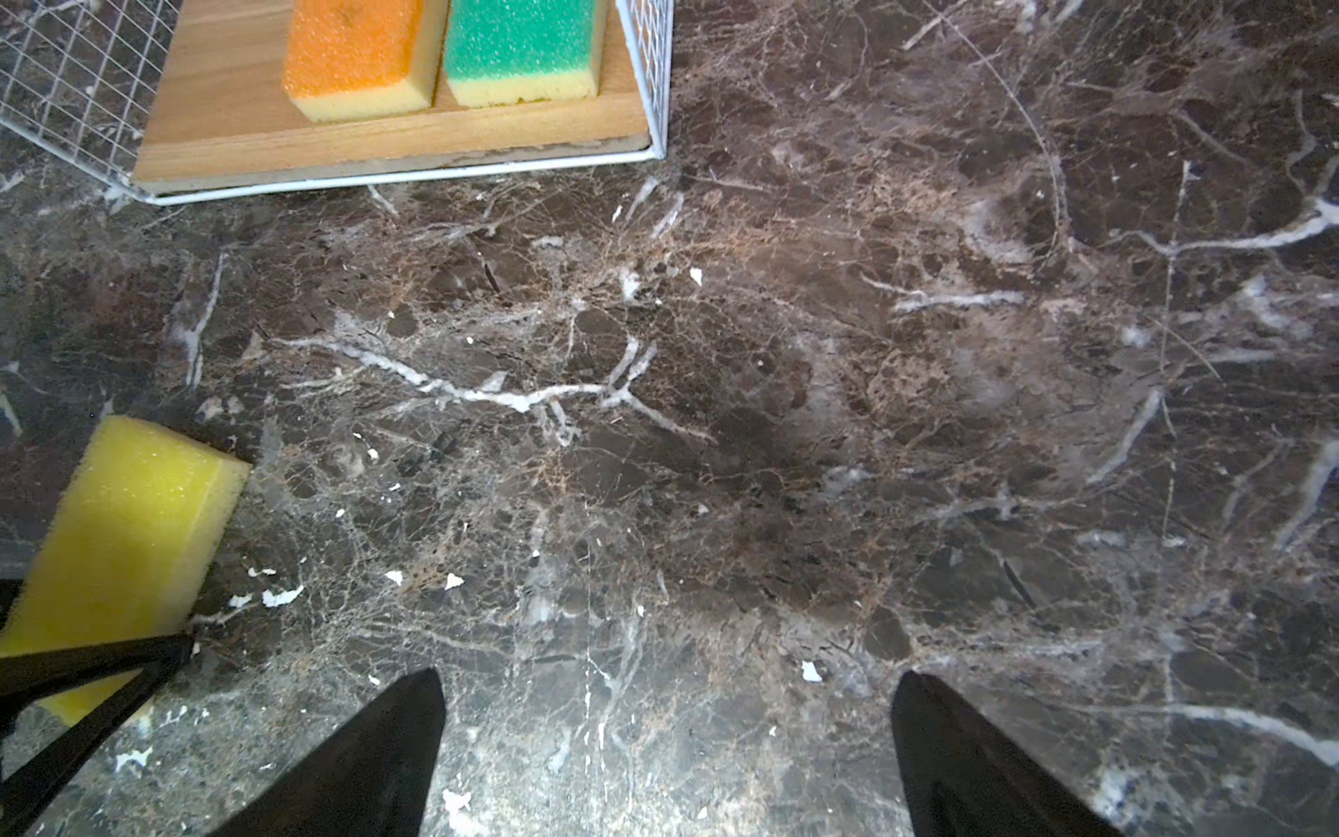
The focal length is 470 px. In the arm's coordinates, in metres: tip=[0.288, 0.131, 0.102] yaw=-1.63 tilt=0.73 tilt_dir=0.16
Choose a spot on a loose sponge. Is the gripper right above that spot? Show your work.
Loose sponge: pixel (131, 522)
Where the gripper would land: (703, 630)
Offset right in the image ≈ -0.255 m
Offset up in the image ≈ 0.041 m
Image right, in the arm's axes = (cos(yaw), sin(yaw)) = (cos(-1.63), sin(-1.63)) = (-0.059, -0.998)
Image up, in the arm's axes = (-sin(yaw), cos(yaw)) = (0.998, -0.059)
Move = offset right × image right + offset up × image up = -0.255 × (-0.059, -0.998) + 0.041 × (0.998, -0.059) = (0.056, 0.252) m
New position = tip + move = (0.288, 0.131) + (0.056, 0.252) = (0.344, 0.383) m
Distance to move = √(0.056² + 0.252²) = 0.258 m
Lined up (within 0.02 m)? 0.258 ≥ 0.02, so no
